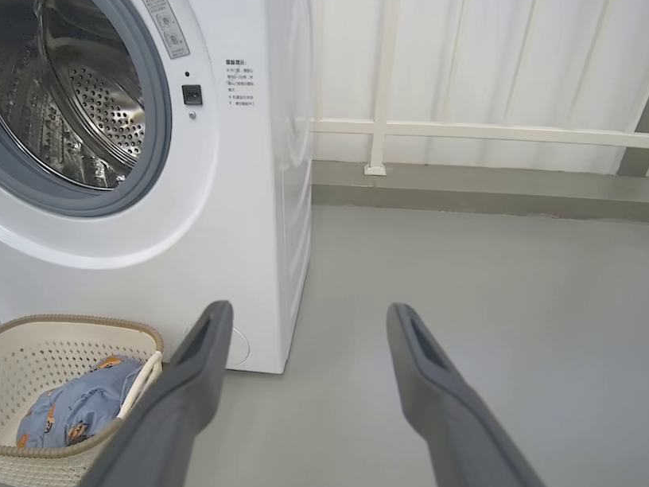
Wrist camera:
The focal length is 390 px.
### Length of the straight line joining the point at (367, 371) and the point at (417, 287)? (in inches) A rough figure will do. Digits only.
11

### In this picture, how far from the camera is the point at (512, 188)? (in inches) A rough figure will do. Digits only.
49

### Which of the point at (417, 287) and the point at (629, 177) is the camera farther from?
point at (629, 177)

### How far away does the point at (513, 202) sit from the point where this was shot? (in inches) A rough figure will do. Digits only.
48

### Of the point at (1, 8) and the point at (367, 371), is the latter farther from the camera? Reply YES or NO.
YES

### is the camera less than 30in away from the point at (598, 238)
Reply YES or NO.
NO

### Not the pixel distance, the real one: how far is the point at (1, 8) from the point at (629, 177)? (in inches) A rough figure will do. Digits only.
65

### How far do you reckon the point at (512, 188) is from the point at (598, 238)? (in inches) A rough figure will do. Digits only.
10

